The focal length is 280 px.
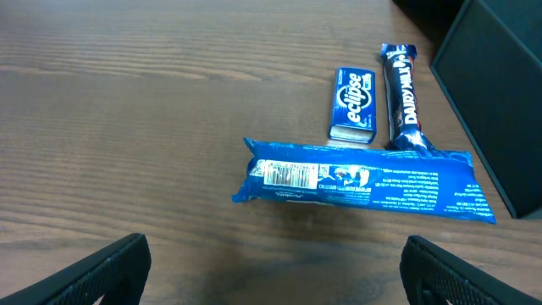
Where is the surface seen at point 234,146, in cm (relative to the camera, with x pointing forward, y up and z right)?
(25.0, 0.6, -3.5)

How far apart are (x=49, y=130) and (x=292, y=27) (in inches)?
11.71

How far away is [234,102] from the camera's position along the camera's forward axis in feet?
0.924

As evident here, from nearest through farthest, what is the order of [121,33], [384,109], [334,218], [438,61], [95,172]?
[334,218]
[95,172]
[384,109]
[438,61]
[121,33]

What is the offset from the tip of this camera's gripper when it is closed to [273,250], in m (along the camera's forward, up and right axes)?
(0.102, -0.036, 0.002)

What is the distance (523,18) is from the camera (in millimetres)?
202

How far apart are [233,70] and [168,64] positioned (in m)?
0.079

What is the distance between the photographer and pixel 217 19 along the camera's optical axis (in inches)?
14.69

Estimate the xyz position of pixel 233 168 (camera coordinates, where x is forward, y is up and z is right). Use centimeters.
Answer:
(23.7, -1.3, -3.4)

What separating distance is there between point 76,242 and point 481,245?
0.296m

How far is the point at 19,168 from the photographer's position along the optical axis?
0.242 meters

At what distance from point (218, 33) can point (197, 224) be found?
0.254 m

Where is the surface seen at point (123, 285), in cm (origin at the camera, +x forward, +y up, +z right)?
(8.2, -4.0, -4.5)

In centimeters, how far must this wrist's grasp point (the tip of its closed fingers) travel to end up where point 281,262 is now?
10.6

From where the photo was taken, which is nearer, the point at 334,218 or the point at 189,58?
the point at 334,218

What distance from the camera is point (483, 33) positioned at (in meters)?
0.233

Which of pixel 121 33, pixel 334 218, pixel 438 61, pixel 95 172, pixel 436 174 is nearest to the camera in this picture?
pixel 436 174

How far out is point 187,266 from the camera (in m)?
0.192

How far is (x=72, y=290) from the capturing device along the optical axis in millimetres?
62

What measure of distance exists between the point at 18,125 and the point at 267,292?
0.954 feet

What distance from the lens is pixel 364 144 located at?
247 millimetres

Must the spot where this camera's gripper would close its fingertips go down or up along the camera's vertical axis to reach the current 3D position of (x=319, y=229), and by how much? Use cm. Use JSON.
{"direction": "down", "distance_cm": 2.3}

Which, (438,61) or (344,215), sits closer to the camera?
(344,215)

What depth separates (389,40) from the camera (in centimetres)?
33.9

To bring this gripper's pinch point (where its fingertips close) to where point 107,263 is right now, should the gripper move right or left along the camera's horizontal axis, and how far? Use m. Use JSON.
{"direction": "left", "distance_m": 0.044}

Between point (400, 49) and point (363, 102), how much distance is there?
0.294ft
